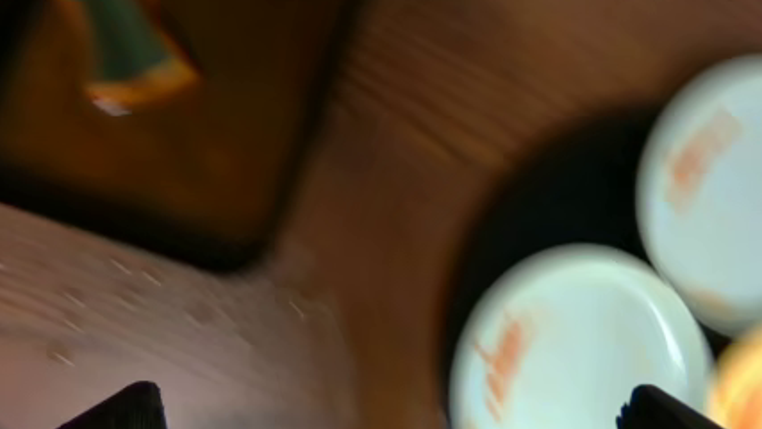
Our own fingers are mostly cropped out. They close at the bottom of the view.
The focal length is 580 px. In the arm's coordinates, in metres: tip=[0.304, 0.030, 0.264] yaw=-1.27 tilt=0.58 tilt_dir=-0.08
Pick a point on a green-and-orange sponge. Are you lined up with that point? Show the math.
Green-and-orange sponge: at (111, 11)
Where the gripper would land: (288, 299)
Offset right in the picture ≈ -0.104 m
Offset up in the picture ≈ 0.164 m
Picture right, in the arm's axes = (cos(yaw), sin(yaw)) = (cos(-1.27), sin(-1.27)) = (0.296, -0.955)
Picture up, in the arm's axes = (-sin(yaw), cos(yaw)) = (0.955, 0.296)
Move = offset right × picture right + offset up × picture up = -0.104 × (0.296, -0.955) + 0.164 × (0.955, 0.296) = (0.126, 0.148) m
Goal = tip + move = (0.304, 0.030) + (0.126, 0.148) = (0.430, 0.178) m
Distance to move = √(0.126² + 0.148²) = 0.194 m
Lined up (within 0.02 m)? 0.194 ≥ 0.02, so no
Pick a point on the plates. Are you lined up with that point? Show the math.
Plates: at (577, 379)
Where the gripper would land: (288, 299)
Offset right in the picture ≈ 0.196 m
Offset up in the picture ≈ -0.057 m
Picture right, in the arm's axes = (cos(yaw), sin(yaw)) = (cos(-1.27), sin(-1.27)) = (0.296, -0.955)
Picture up, in the arm's axes = (-sin(yaw), cos(yaw)) = (0.955, 0.296)
Move = offset right × picture right + offset up × picture up = 0.196 × (0.296, -0.955) + (-0.057) × (0.955, 0.296) = (0.004, -0.204) m
Goal = tip + move = (0.304, 0.030) + (0.004, -0.204) = (0.308, -0.174) m
Distance to move = √(0.004² + (-0.204)²) = 0.204 m
Lined up (within 0.02 m)? 0.204 ≥ 0.02, so no
